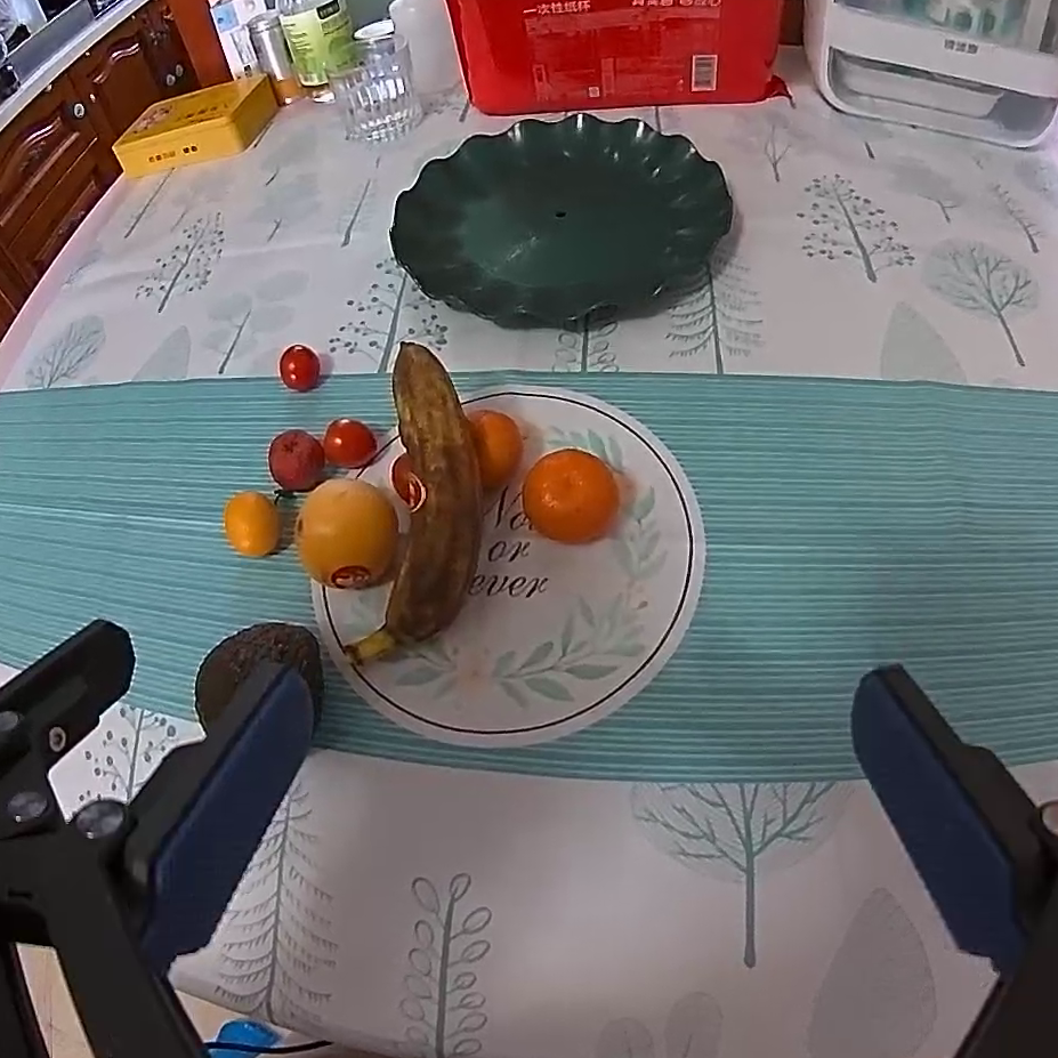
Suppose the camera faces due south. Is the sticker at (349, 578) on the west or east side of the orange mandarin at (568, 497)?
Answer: East
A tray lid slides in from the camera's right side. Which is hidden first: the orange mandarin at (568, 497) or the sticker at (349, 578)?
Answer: The orange mandarin
